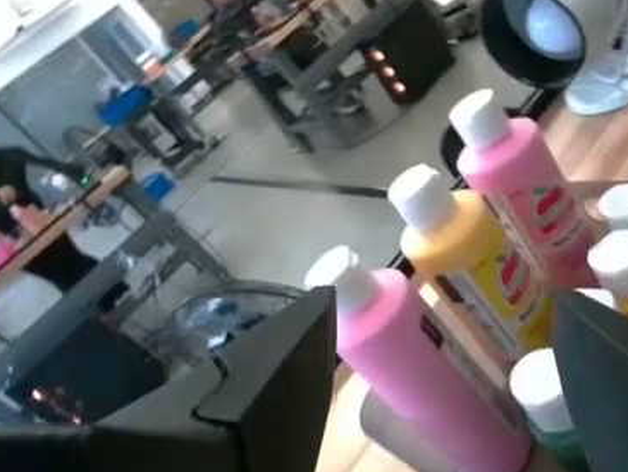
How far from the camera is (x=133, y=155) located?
5187 mm

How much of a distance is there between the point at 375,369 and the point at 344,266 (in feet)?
0.172

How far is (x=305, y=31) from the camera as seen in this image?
349.2cm

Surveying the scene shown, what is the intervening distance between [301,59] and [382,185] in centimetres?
107.3

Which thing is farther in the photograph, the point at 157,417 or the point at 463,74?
the point at 463,74

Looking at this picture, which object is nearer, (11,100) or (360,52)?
(360,52)

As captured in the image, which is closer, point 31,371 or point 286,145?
point 31,371

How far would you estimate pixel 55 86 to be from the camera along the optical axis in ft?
15.877

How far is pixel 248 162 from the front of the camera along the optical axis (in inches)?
203.90

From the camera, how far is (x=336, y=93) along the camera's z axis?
12.098 feet

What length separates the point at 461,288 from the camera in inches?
10.68

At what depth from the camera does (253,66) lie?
3.724m

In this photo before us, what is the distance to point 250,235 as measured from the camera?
3723 mm

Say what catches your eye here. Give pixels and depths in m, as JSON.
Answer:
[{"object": "bottles", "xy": [479, 283], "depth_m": 0.268}]

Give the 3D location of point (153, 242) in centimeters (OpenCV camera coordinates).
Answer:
(-89.5, 3.2, 335.1)

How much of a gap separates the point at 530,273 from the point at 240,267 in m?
3.178

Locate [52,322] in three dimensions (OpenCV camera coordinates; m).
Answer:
(-1.286, 0.433, 2.997)

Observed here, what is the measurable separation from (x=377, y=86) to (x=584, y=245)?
12.480 ft
